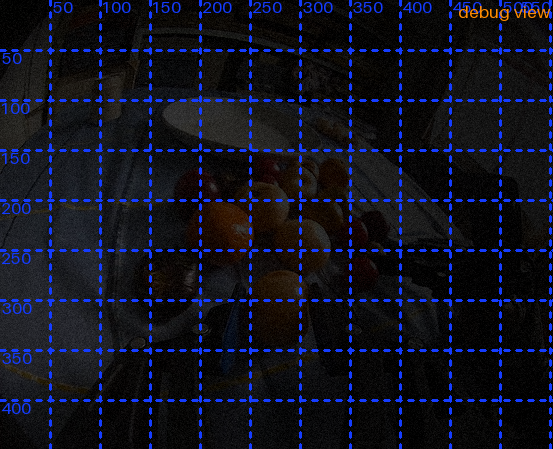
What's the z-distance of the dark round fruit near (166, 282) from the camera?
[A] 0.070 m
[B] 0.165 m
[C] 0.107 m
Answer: [C] 0.107 m
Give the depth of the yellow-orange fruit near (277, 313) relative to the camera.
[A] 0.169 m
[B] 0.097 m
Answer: [B] 0.097 m
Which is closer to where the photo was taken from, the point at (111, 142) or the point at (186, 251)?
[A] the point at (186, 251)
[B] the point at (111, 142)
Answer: [A] the point at (186, 251)
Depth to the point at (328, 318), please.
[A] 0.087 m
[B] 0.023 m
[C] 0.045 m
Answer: [A] 0.087 m
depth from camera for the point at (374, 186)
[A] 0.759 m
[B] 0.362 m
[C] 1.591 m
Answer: [B] 0.362 m
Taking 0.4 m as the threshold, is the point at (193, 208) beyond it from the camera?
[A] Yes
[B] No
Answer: [B] No
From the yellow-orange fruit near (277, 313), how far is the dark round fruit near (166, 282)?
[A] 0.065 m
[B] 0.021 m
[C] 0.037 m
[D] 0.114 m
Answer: [A] 0.065 m
